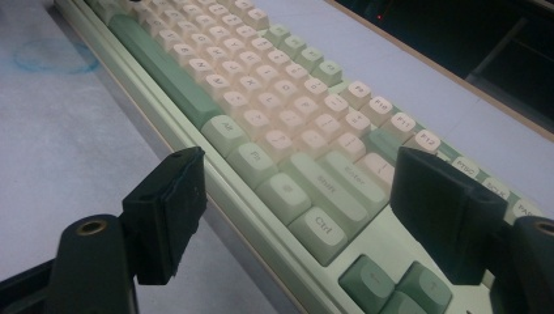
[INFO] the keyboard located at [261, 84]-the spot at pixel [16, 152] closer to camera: The spot at pixel [16, 152].
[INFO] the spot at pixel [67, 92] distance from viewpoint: 17.4 cm.
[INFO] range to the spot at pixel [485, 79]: 131.7 cm.
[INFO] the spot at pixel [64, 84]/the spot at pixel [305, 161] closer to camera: The spot at pixel [305, 161].
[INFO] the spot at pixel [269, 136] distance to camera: 15.3 cm.
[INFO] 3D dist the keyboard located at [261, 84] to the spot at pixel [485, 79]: 153.0 cm.
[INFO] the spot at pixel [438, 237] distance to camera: 8.0 cm.
